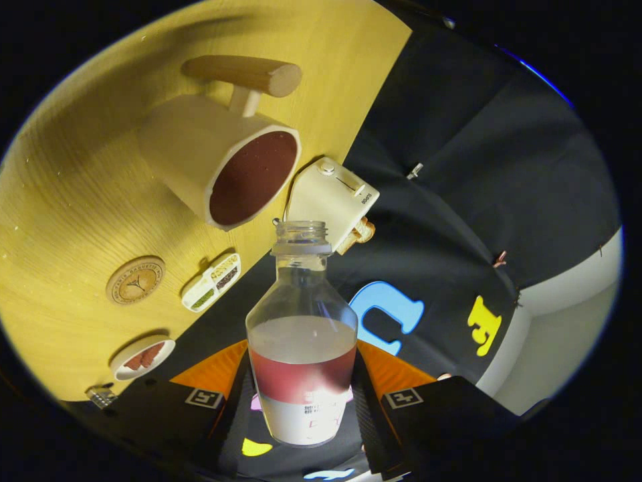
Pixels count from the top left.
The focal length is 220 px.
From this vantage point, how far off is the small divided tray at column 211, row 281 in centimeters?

34.5 centimetres

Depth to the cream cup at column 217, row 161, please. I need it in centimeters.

8.8 centimetres

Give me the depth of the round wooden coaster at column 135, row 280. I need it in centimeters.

18.2 centimetres

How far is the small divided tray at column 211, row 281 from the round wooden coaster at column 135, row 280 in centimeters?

16.8 centimetres

